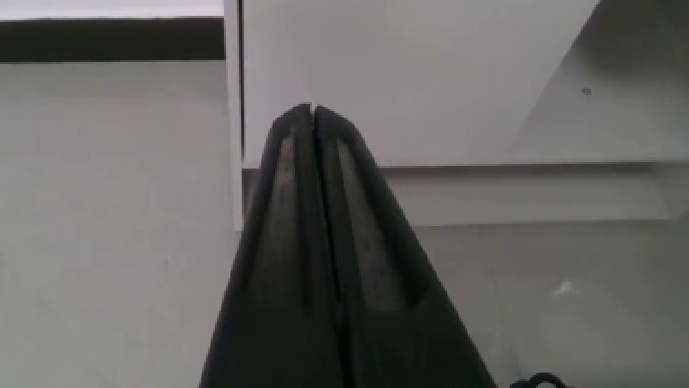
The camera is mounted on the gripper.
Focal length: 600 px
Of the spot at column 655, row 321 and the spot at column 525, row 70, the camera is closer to the spot at column 525, row 70.
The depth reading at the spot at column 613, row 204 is 65.0 cm.
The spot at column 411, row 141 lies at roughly 49.9 cm from the camera.
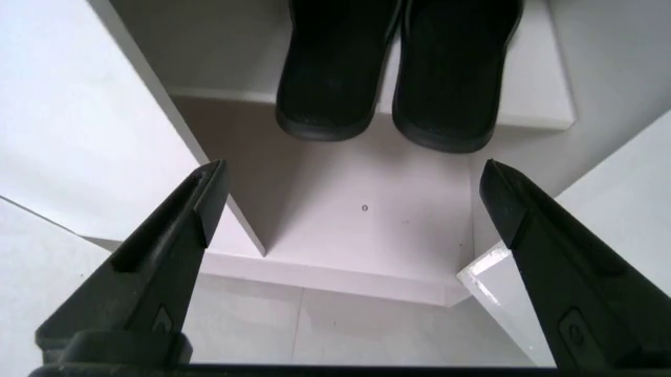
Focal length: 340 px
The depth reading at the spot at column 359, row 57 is 24.2 cm.
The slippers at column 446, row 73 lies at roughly 22.5 cm from the camera.
